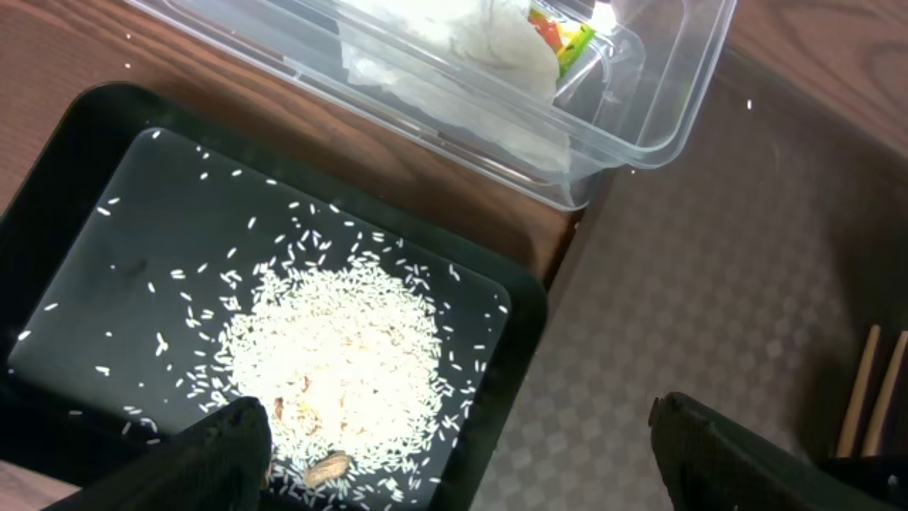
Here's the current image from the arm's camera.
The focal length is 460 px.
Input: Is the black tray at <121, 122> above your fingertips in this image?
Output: Yes.
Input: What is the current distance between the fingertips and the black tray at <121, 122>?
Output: The black tray at <121, 122> is 26.9 centimetres away.
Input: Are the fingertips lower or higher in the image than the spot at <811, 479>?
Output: The fingertips are higher in the image.
